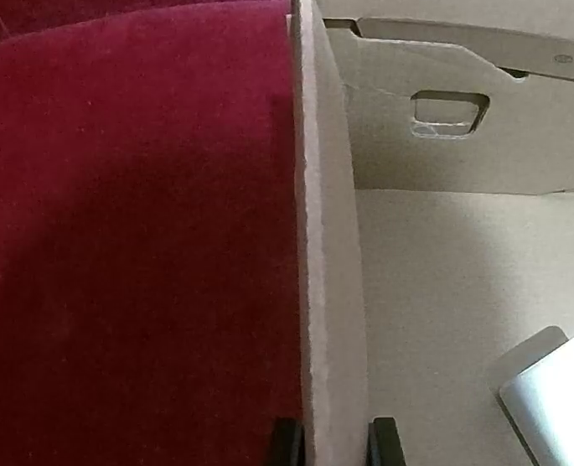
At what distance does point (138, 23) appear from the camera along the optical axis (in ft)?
1.040

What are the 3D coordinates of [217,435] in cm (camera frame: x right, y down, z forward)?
(-2.7, 7.4, 17.9)

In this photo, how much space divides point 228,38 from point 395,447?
26.6 centimetres

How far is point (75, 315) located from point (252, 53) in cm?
17.7

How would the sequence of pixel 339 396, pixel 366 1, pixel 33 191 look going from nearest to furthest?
pixel 339 396 → pixel 366 1 → pixel 33 191

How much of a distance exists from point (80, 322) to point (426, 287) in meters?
0.147

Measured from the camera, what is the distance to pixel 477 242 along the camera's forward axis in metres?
0.218

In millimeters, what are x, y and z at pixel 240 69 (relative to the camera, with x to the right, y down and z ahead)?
(-27, -93, 283)

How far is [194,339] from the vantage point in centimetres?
19.9

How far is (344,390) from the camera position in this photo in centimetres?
9.5

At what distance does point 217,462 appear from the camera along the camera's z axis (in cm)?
17.3

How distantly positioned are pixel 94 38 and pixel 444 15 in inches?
9.84

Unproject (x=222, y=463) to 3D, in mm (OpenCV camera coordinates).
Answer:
(-25, 83, 173)

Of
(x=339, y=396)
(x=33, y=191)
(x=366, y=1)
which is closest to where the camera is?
(x=339, y=396)

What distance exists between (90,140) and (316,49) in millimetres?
174

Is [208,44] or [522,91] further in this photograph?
[208,44]

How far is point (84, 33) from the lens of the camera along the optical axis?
0.317 meters

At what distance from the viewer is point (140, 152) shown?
9.94 inches

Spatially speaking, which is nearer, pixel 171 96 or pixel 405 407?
pixel 405 407

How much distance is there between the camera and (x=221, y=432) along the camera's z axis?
179mm

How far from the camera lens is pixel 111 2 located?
0.324 metres

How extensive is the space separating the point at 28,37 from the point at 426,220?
0.306 meters

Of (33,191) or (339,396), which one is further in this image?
(33,191)
